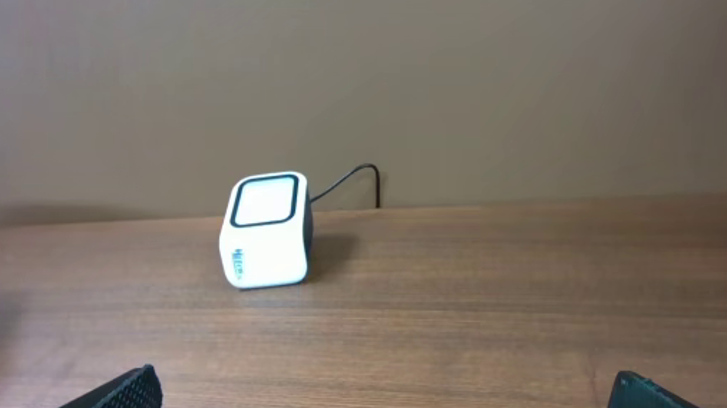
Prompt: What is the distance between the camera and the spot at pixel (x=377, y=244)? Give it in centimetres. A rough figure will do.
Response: 55 centimetres or so.

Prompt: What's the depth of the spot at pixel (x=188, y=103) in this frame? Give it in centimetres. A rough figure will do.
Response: Estimated at 64 centimetres.

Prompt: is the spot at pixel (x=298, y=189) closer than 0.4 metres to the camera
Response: no

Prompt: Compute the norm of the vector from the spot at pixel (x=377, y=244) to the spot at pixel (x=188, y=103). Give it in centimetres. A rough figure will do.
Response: Roughly 33 centimetres.

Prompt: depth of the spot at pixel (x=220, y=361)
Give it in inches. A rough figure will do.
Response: The spot at pixel (x=220, y=361) sits about 16 inches away.

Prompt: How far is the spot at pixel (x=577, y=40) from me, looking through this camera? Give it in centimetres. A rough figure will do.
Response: Depth: 51 centimetres.

